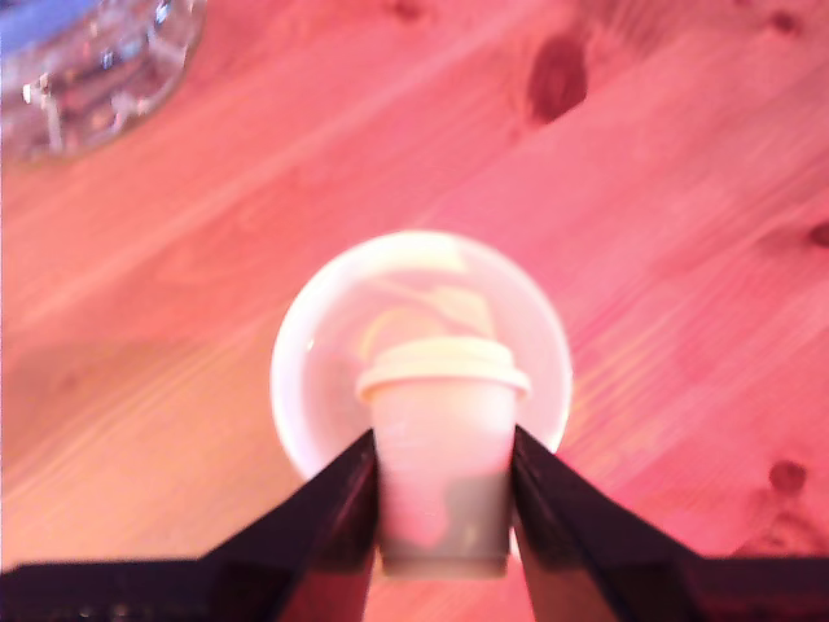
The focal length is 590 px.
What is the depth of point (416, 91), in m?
0.237
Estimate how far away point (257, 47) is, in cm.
23.7
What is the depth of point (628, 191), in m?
0.235
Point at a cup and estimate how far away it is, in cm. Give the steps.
Pixel: (442, 395)
Endpoints: (442, 337), (442, 577)
Size in pixels = 577 - 337 = 240 px
Real size: about 4.0 cm
Distance from the camera = focal length * real size / size in pixels = 590 * 4.0 / 240 = 9.8 cm
